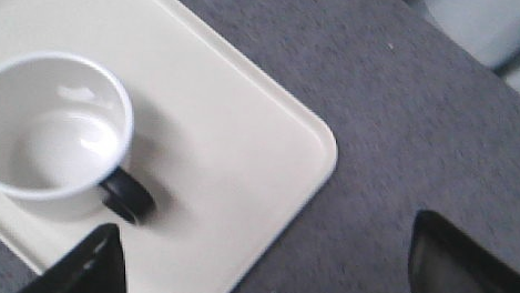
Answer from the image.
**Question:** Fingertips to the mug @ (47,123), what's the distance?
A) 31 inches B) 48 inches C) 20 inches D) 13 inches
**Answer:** D

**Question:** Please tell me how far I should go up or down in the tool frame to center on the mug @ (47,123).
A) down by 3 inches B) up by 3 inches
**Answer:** A

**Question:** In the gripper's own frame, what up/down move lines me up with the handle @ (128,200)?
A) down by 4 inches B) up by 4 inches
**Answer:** A

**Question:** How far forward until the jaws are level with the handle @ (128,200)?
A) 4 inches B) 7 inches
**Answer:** B

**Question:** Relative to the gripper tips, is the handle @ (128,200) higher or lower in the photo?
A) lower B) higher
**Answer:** B

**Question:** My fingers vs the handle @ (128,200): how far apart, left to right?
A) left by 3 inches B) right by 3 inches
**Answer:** A

